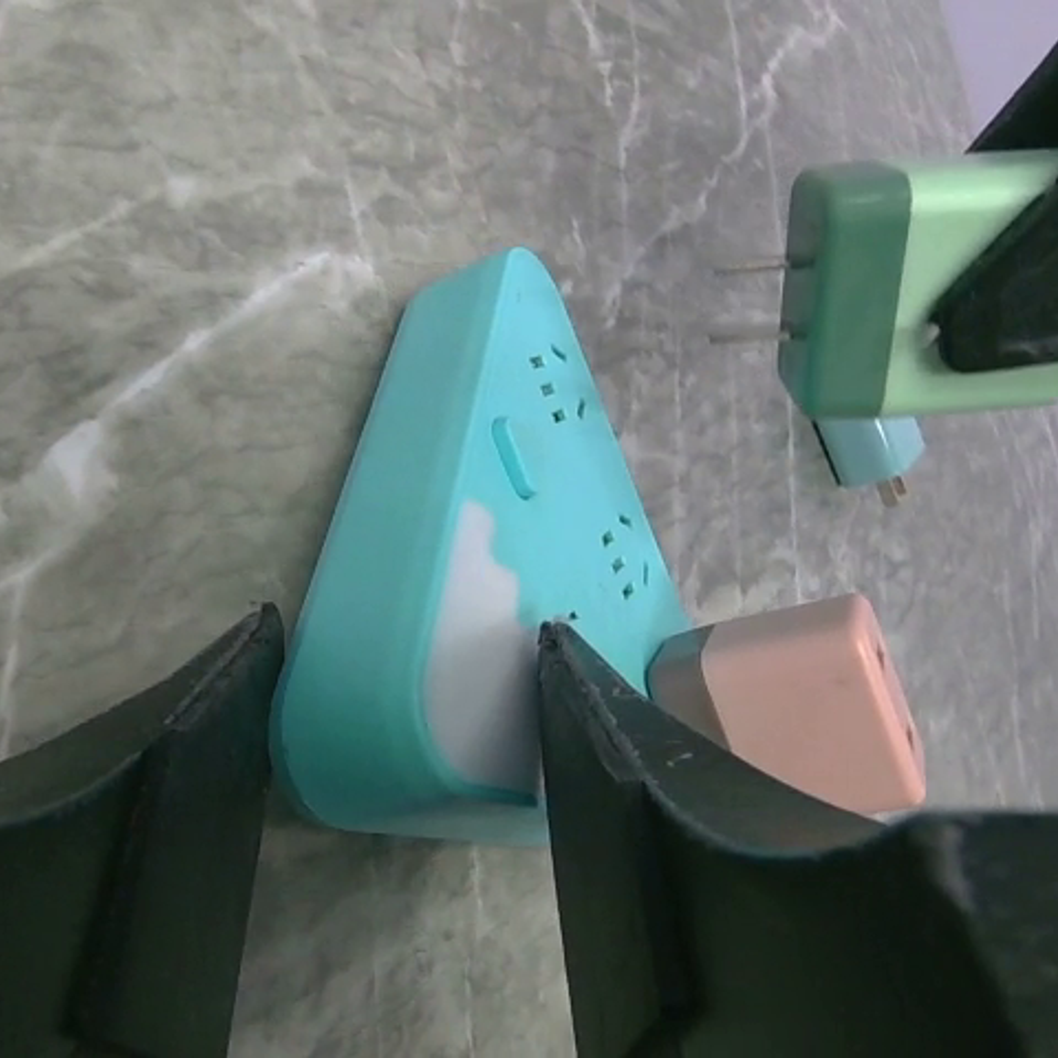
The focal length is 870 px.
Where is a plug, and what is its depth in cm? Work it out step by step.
Position in the image: (869, 450)
Endpoints: (830, 463), (916, 461)
Size in pixels = √((916 - 830)² + (463 - 461)²) = 86 px
Physical size ≈ 3.3 cm
Depth = focal length × physical size / size in pixels = 870 × 3.3 / 86 = 33.4 cm
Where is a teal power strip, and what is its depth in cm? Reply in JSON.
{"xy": [490, 516], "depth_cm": 15.2}
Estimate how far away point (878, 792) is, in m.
0.16
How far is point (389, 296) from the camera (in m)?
0.21
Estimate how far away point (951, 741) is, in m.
0.38
